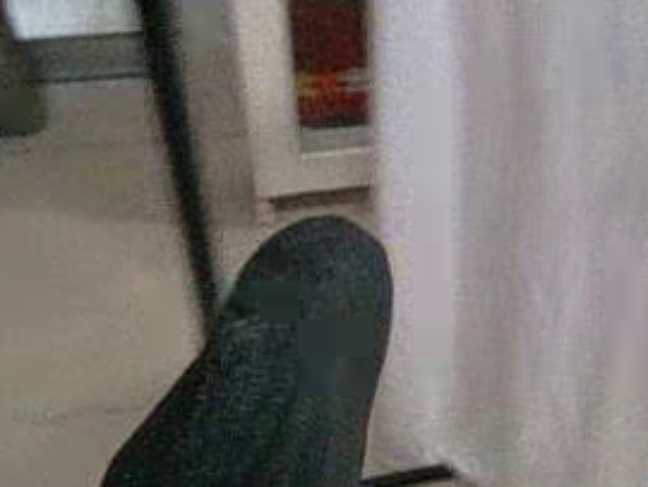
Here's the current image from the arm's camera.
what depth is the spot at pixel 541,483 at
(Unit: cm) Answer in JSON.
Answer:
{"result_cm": 93.9}
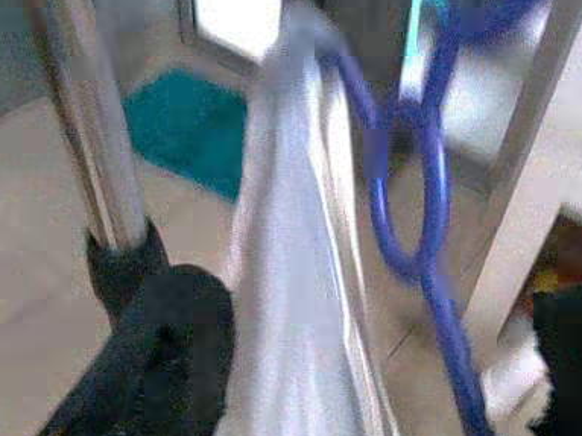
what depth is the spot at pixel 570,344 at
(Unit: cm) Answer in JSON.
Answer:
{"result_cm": 8.7}
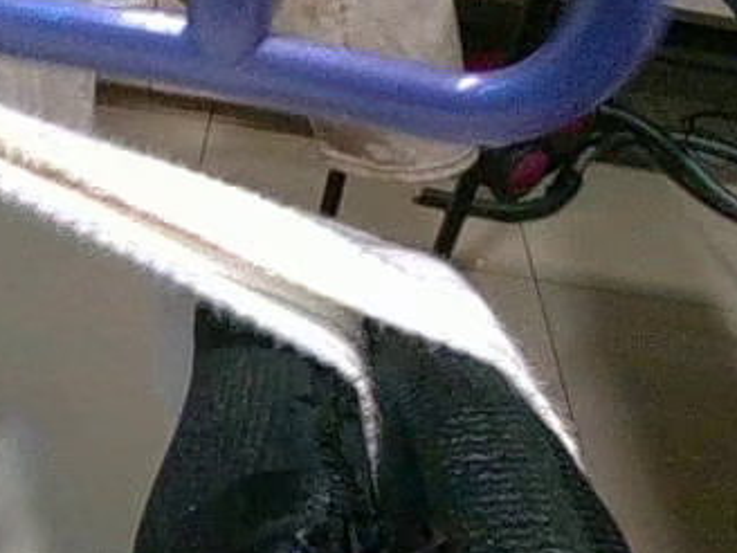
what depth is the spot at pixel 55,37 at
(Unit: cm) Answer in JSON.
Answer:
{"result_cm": 9.8}
